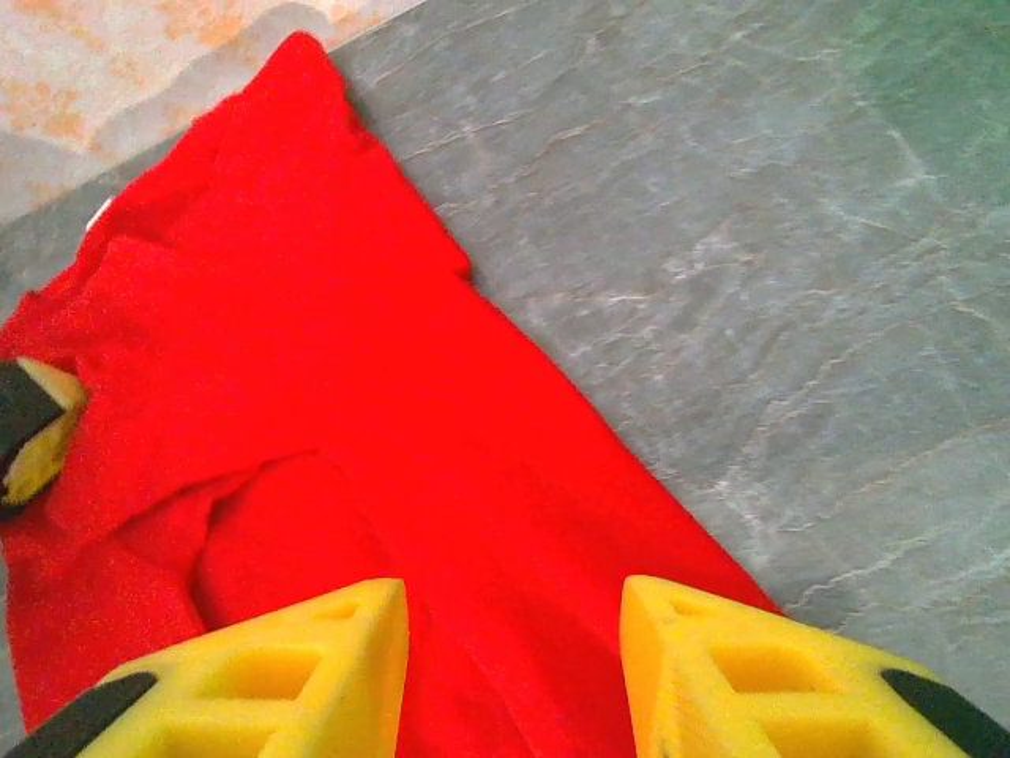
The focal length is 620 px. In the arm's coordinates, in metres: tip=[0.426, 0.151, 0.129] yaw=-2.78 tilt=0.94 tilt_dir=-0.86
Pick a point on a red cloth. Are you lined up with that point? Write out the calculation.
Red cloth: at (317, 417)
Where the gripper would land if it went straight down: (663, 621)
Error right in the picture ≈ -0.134 m
Error up in the picture ≈ 0.079 m
Picture right, in the arm's axes = (cos(yaw), sin(yaw)) = (cos(-2.78), sin(-2.78)) = (-0.935, -0.354)
Picture up, in the arm's axes = (-sin(yaw), cos(yaw)) = (0.354, -0.935)
Move = error right * picture right + error up * picture up = -0.134 * (-0.935, -0.354) + 0.079 * (0.354, -0.935) = (0.153, -0.026) m
Goal = tip + move = (0.426, 0.151) + (0.153, -0.026) = (0.579, 0.125) m
Length of the move = sqrt(0.153^2 + (-0.026)^2) = 0.155 m
Lined up (within 0.02 m)? 0.155 >= 0.02, so no
